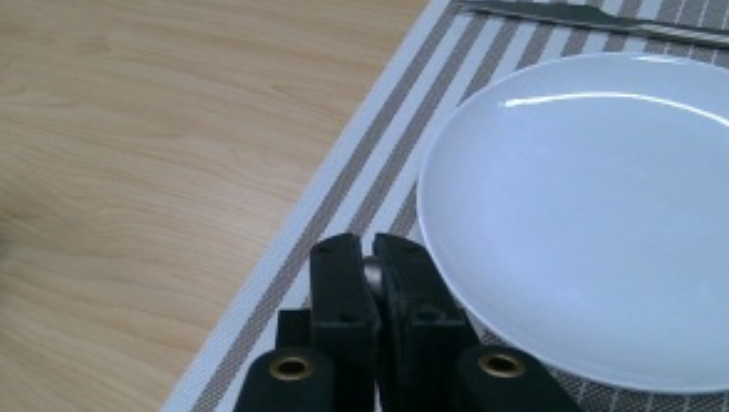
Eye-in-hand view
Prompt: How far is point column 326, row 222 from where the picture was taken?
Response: about 311 millimeters

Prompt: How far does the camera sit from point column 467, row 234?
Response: about 284 millimeters

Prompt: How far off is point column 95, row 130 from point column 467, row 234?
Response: about 284 millimeters

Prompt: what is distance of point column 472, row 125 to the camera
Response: about 320 millimeters

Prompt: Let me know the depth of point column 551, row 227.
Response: about 285 millimeters

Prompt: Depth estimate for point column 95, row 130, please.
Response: about 390 millimeters

